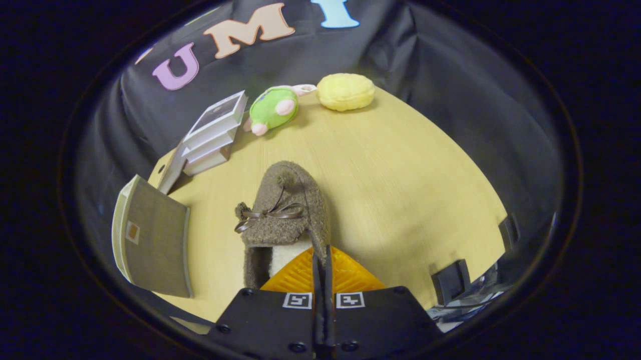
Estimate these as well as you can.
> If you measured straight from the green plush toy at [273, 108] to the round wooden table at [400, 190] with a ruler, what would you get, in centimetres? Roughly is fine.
35 cm.
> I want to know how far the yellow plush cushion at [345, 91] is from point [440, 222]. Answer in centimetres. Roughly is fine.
39 cm.
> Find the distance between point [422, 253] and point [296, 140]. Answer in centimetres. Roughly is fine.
37 cm.
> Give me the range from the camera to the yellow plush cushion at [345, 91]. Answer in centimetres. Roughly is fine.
35 cm.
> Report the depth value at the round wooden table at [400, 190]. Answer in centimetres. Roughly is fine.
26 cm.
